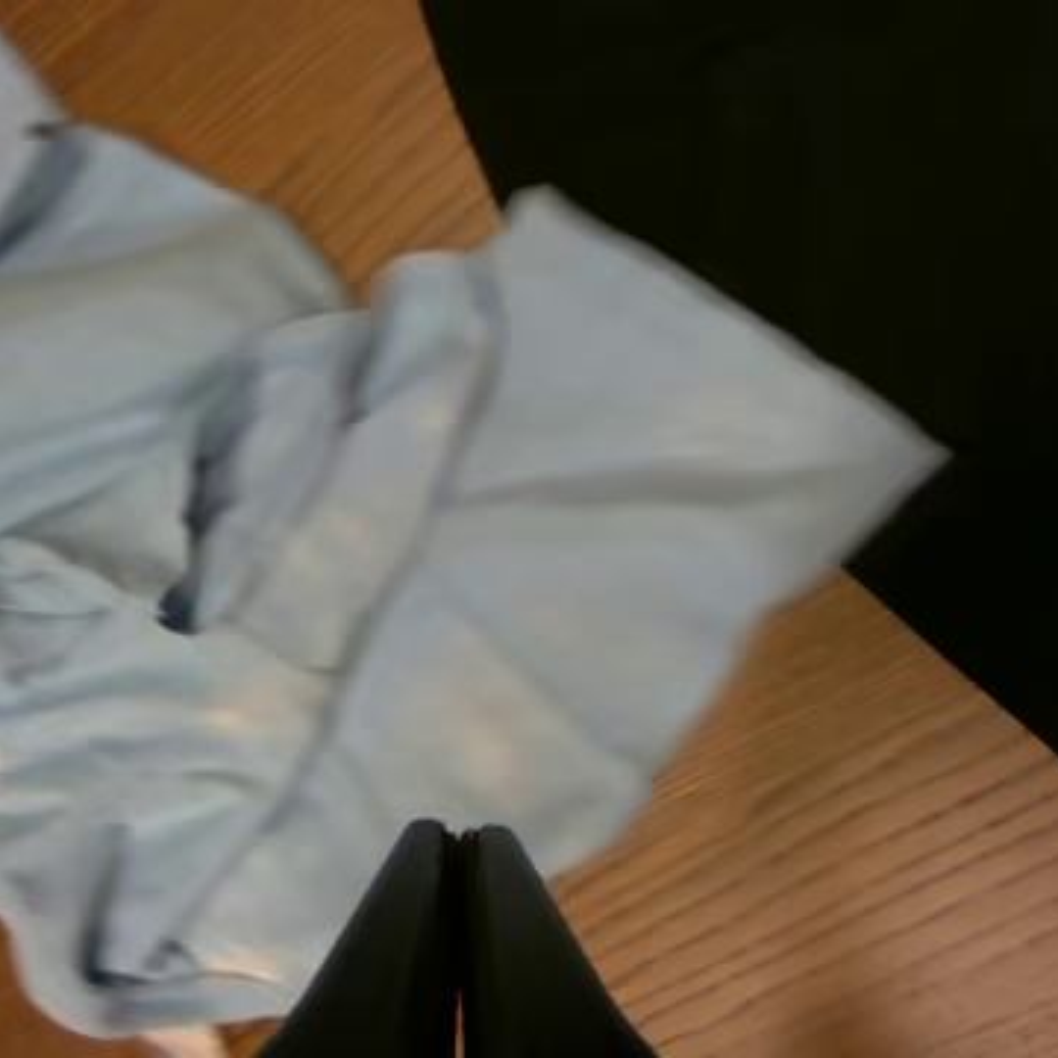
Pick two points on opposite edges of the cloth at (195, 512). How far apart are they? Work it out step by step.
Actual size ≈ 33.9 cm
Opposite edges: (29, 990), (294, 232)
Apparent size = √((294 − 29)² + (990 − 232)²) = 803 px
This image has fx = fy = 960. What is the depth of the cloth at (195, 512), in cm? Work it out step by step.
Distance from the camera = focal length × actual size ÷ apparent size = 960 × 33.9 ÷ 803 = 40.5 cm
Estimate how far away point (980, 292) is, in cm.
28.5
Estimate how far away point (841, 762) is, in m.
0.324
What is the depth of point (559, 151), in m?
0.321
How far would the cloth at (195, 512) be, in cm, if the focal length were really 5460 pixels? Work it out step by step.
Distance from the camera = focal length × actual size ÷ apparent size = 5460 × 33.9 ÷ 803 = 230.5 cm
